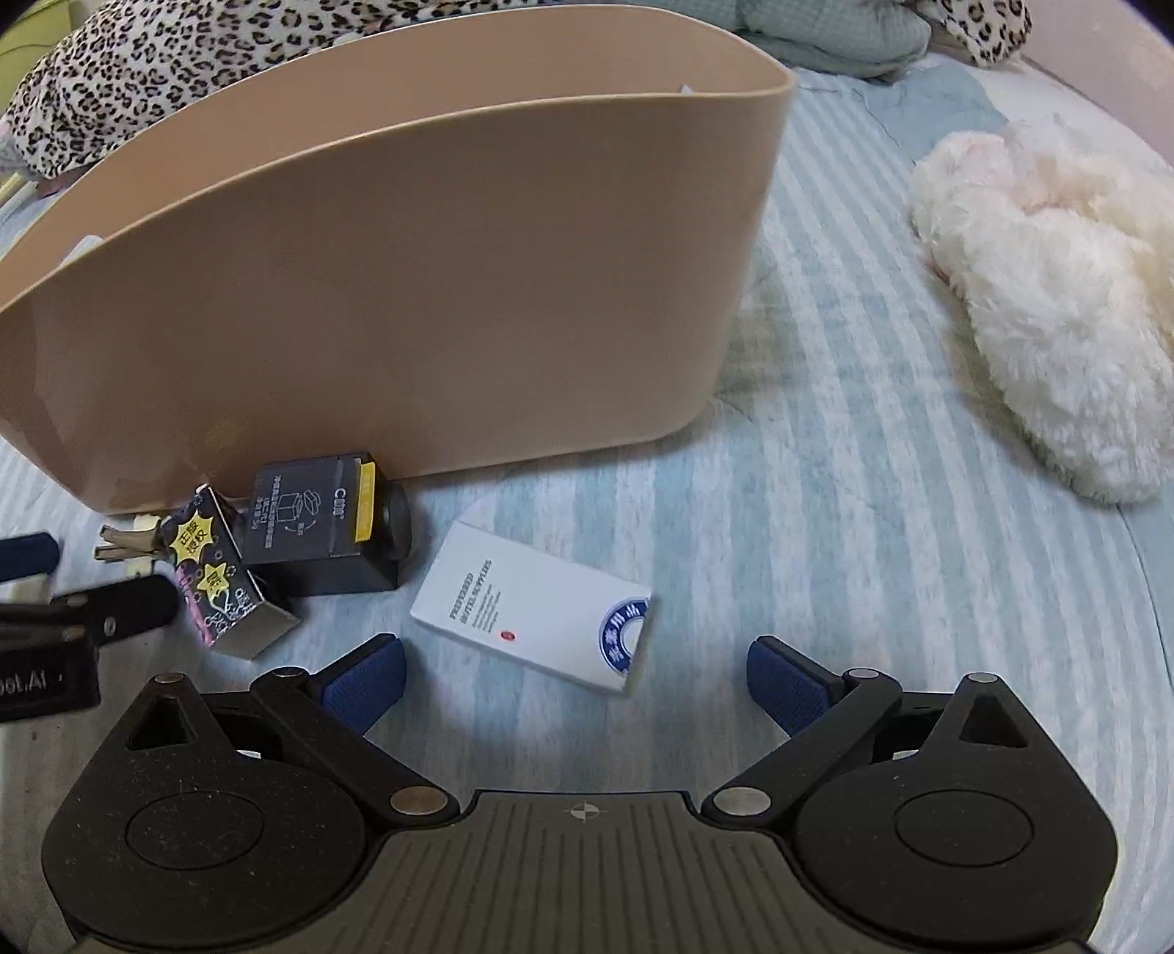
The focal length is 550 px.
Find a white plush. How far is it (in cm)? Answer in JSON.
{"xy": [992, 210], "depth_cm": 15.4}
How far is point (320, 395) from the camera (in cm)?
12.3
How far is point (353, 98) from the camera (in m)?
0.19
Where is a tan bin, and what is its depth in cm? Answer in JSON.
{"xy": [467, 240], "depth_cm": 9.3}
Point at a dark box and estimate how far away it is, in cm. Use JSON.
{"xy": [328, 525], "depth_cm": 13.4}
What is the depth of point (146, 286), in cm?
8.0
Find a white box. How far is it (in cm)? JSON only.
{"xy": [564, 617], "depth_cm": 13.9}
